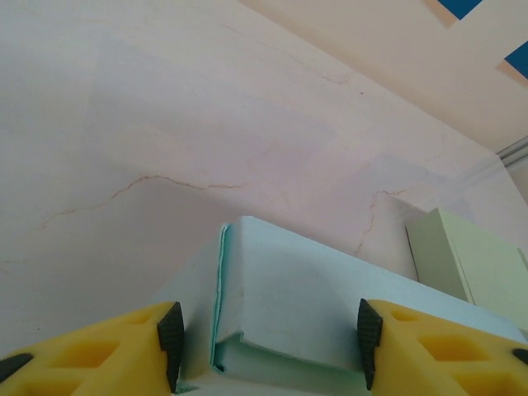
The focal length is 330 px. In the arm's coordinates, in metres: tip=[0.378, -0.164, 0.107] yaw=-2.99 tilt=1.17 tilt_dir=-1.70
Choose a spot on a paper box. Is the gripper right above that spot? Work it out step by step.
Paper box: pixel (270, 297)
Spot straight below the gripper: (269, 318)
Offset right in the image: about -0.008 m
Offset up in the image: about 0.001 m
Image right, in the arm's axes = (cos(yaw), sin(yaw)) = (cos(-2.99), sin(-2.99)) = (-0.989, -0.151)
Image up, in the arm's axes = (-sin(yaw), cos(yaw)) = (0.151, -0.989)
Move = offset right * image right + offset up * image up = -0.008 * (-0.989, -0.151) + 0.001 * (0.151, -0.989) = (0.008, 0.000) m
Goal = tip + move = (0.378, -0.164) + (0.008, 0.000) = (0.386, -0.164) m
Length of the move = sqrt(0.008^2 + 0.000^2) = 0.008 m
Lined up (within 0.02 m)? 0.008 < 0.02, so yes
